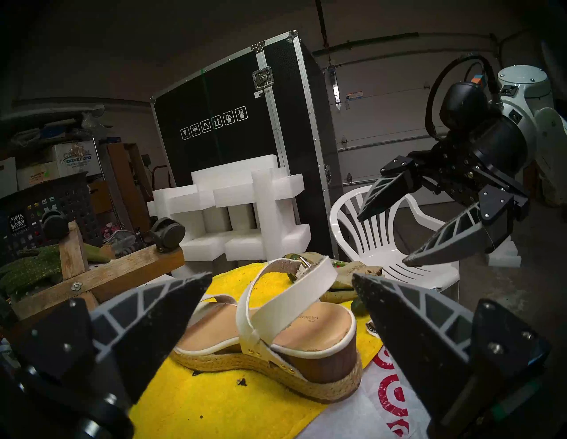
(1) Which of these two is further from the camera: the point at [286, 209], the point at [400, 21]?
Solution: the point at [400, 21]
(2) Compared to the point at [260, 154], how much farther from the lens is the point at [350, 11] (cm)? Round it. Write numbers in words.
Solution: one hundred eleven centimetres
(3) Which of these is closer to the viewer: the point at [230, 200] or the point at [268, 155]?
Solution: the point at [230, 200]
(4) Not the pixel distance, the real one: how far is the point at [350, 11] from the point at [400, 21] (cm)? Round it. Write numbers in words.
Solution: sixty-six centimetres
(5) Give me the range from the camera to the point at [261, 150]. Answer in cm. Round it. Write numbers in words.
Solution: one hundred nineteen centimetres
